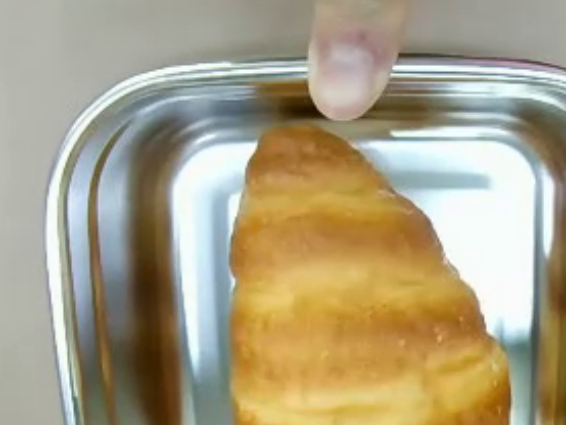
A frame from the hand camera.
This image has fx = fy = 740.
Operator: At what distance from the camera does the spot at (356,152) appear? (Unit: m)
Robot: It's 0.179m away.
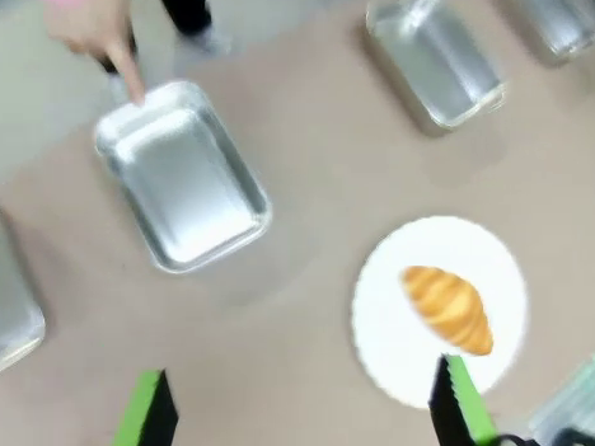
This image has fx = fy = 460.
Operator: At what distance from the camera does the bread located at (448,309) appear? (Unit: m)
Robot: It's 0.483m away.
